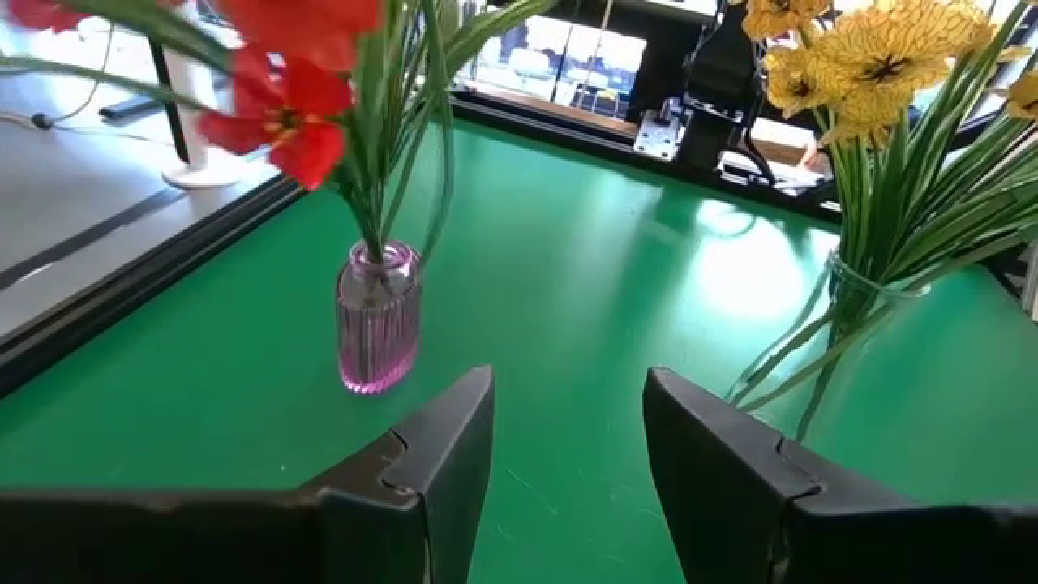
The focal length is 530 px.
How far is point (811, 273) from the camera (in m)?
0.526
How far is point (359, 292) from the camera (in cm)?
28.2
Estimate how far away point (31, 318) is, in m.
0.300
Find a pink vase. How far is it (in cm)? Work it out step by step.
Position in the image: (378, 317)
Opposite edges: (336, 317), (419, 317)
Size in pixels = 419 − 336 = 83 px
Actual size ≈ 4.6 cm
Distance = focal length × actual size / size in pixels = 530 × 4.6 / 83 = 29.4 cm
